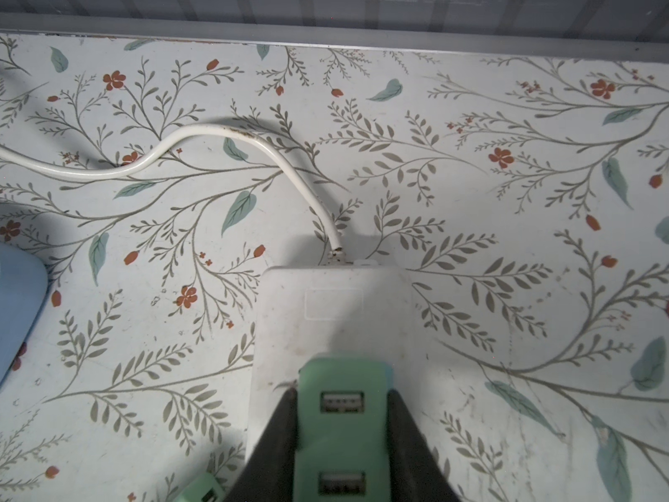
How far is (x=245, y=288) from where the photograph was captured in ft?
0.580

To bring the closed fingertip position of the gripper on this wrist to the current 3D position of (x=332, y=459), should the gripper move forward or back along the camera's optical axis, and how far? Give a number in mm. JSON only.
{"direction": "back", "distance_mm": 18}

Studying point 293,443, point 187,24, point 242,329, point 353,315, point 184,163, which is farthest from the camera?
point 187,24

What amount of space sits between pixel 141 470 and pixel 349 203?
0.595 feet

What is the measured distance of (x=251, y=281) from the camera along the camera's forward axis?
0.178m

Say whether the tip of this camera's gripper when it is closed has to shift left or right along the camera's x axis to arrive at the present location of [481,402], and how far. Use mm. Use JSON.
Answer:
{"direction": "right", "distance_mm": 77}

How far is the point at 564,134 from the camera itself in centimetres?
18.6

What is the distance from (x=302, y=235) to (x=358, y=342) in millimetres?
76

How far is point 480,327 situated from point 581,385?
2.24 inches

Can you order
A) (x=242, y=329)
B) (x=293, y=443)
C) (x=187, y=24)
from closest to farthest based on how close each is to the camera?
(x=293, y=443) < (x=242, y=329) < (x=187, y=24)

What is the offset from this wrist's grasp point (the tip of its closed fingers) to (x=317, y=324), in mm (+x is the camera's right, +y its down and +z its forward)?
(-10, -15, 42)

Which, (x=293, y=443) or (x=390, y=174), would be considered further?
(x=390, y=174)

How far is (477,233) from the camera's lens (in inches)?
6.83

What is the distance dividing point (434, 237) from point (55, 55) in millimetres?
337

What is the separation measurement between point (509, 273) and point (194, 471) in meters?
0.204

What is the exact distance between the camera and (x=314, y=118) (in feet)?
0.671

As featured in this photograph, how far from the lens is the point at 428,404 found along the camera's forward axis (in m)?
0.152

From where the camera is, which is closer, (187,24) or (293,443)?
(293,443)

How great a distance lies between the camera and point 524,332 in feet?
0.515

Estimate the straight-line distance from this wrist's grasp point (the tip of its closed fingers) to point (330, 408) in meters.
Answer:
0.017

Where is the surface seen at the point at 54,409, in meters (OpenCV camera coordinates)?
(-0.160, 0.085, 0.168)

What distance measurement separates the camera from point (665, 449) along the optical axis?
138 millimetres

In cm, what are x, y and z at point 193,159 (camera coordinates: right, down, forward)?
(-10.0, -6.1, 20.3)

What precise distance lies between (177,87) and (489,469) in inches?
12.23

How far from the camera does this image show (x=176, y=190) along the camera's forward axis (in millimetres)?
198

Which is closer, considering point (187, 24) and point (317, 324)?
point (317, 324)

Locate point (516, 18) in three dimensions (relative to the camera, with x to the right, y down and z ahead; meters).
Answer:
(0.151, -0.180, 0.223)
